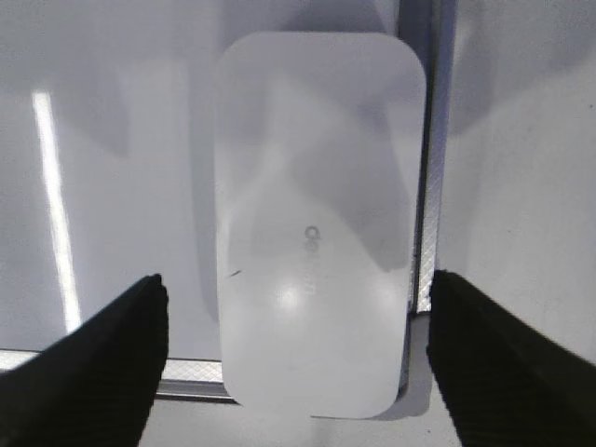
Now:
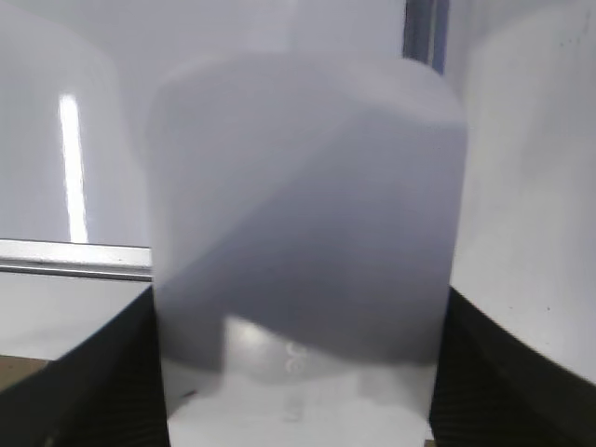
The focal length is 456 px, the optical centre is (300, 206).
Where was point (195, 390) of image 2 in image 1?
moved
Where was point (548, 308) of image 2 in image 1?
hidden
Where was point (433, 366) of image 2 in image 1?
on the gripper
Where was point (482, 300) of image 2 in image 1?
hidden
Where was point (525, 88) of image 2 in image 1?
[544, 156]
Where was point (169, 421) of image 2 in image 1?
moved
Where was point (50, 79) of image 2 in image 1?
out of view
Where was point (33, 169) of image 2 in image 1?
out of view
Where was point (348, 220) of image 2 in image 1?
out of view
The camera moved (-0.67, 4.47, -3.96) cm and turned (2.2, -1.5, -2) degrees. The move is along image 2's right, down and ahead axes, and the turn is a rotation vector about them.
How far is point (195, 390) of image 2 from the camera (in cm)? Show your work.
In image 1: it moved, so can't triangulate
Depth by eye ≈ 10.1 cm
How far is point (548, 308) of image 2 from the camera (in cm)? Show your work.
In image 1: hidden, so can't triangulate
Depth by eye ≈ 23.0 cm
